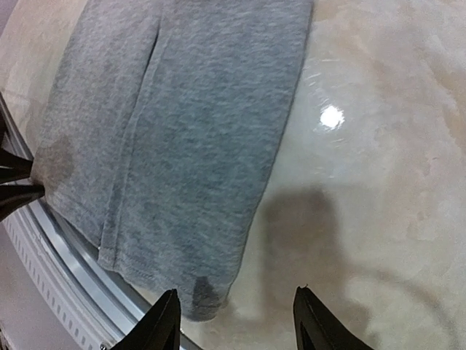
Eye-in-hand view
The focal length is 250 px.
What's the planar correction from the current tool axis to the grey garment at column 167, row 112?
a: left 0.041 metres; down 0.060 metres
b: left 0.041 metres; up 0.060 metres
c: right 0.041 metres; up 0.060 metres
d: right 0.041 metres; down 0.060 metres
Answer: b
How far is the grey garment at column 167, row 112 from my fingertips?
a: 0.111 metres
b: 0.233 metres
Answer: a
